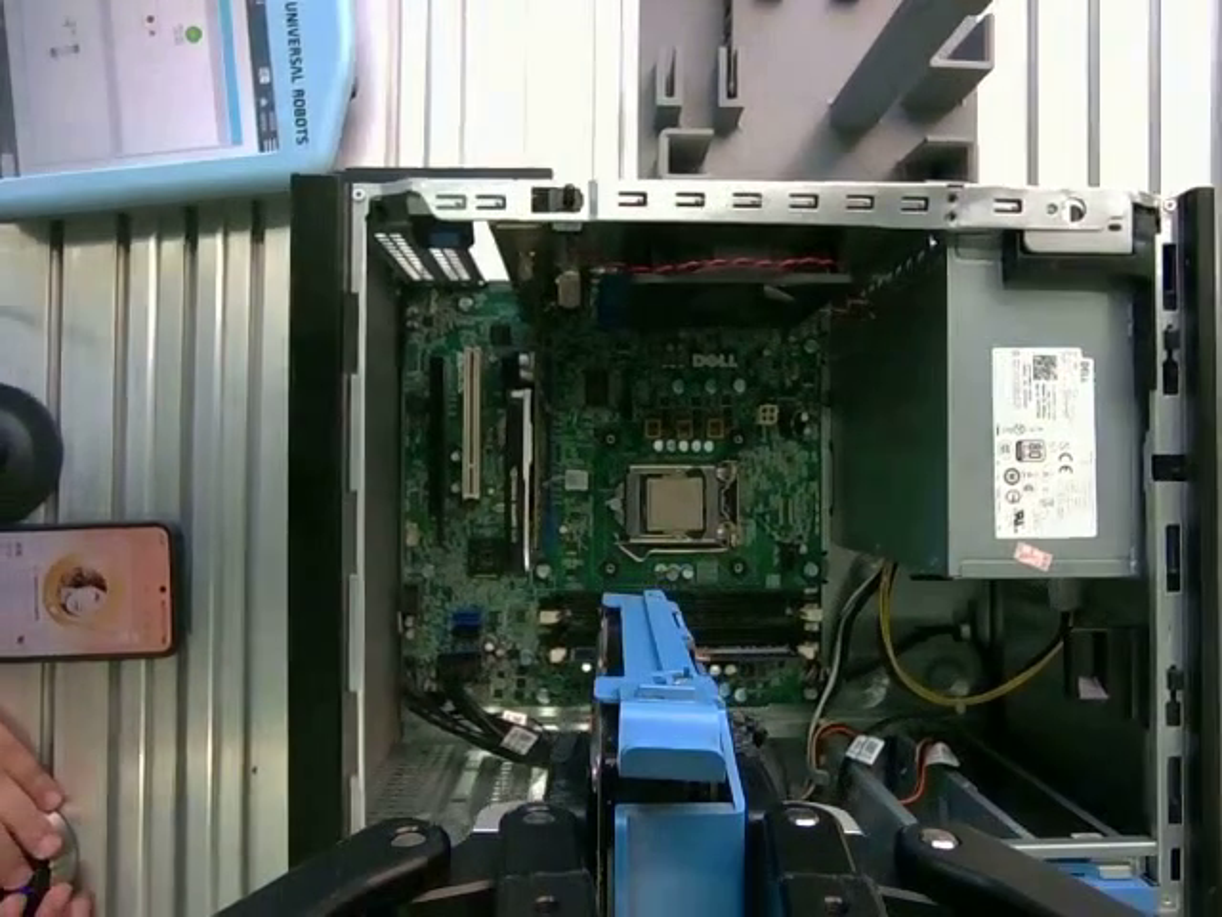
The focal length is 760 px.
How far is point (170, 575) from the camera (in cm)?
43.3
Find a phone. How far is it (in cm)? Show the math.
Location: (86, 591)
Opposite edges: (88, 526), (88, 658)
Size in the image = 658 − 526 = 132 px
Real size ≈ 7.6 cm
Depth = focal length × real size ÷ size in the image = 760 × 7.6 ÷ 132 = 43.8 cm
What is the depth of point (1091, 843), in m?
0.296
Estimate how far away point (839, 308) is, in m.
0.433
